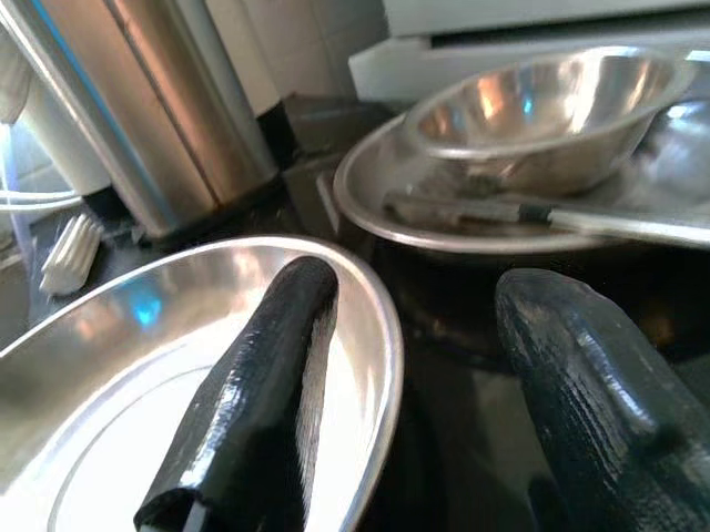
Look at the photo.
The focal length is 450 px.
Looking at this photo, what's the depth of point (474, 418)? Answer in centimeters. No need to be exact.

~15 centimeters.

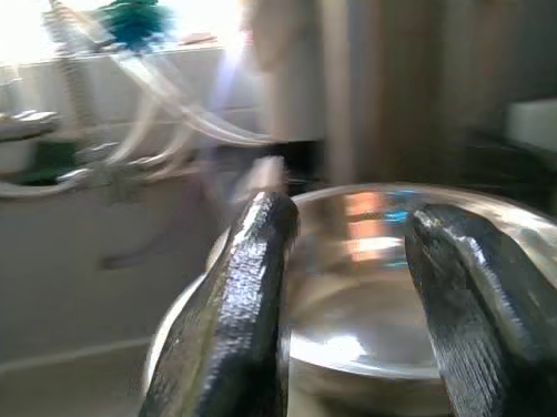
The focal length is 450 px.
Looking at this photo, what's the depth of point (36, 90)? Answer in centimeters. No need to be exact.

~48 centimeters.

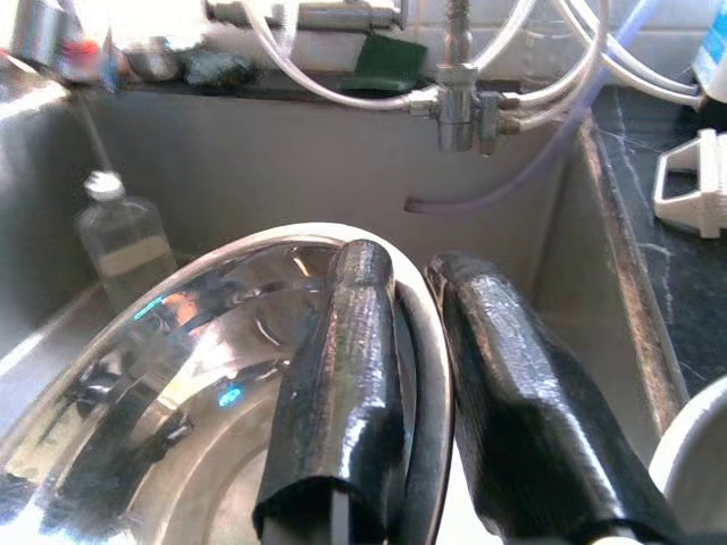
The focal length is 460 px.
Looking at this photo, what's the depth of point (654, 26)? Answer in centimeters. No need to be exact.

~34 centimeters.

